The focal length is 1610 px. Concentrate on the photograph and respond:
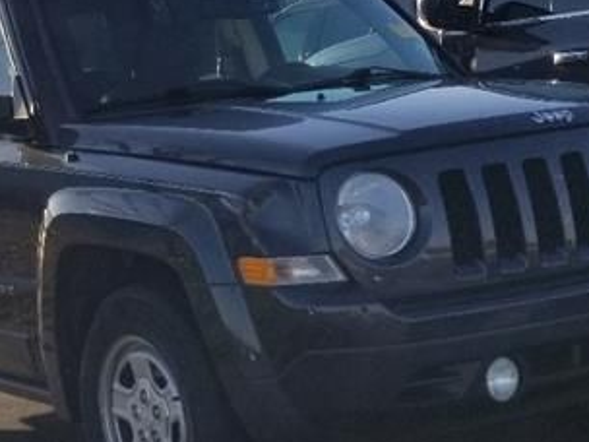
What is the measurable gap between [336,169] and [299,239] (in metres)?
0.22

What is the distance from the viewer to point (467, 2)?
8.25 m

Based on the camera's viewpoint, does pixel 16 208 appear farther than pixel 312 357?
Yes

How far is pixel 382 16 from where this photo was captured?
6.43 metres

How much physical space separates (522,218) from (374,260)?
19.5 inches

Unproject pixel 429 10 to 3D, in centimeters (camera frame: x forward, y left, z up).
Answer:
(772, -64, 101)

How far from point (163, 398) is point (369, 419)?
83cm

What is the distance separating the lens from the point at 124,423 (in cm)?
523

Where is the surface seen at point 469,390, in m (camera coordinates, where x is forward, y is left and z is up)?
(4.51, -0.49, -0.47)

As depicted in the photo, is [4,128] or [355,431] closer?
[355,431]

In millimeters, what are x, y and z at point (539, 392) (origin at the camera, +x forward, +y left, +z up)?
(4657, -703, -492)

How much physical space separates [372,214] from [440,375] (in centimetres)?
49

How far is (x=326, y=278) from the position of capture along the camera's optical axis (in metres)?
4.48

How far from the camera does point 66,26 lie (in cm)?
571

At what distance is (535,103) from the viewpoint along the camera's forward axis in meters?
5.09

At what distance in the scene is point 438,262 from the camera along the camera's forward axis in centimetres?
454

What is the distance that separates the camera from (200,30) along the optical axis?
5826 millimetres

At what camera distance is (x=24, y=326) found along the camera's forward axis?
5.57 metres

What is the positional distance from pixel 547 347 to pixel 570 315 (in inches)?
4.7

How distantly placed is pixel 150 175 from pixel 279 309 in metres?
0.71

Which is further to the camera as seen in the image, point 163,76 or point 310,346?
point 163,76
